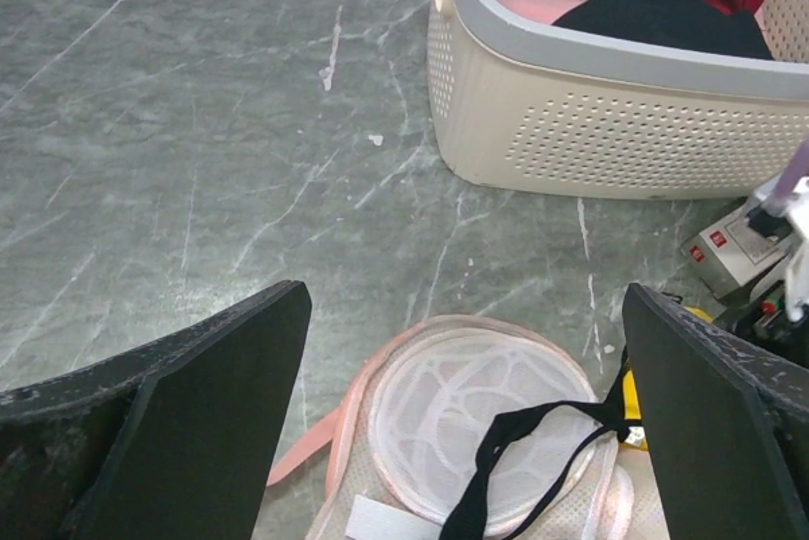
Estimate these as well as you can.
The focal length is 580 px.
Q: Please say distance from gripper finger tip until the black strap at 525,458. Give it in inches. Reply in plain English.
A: The distance from the fingertips to the black strap at 525,458 is 9.7 in.
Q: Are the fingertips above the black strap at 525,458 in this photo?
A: Yes.
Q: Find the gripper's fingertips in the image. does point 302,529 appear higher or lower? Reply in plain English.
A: In the image, point 302,529 appears lower than the gripper's fingertips.
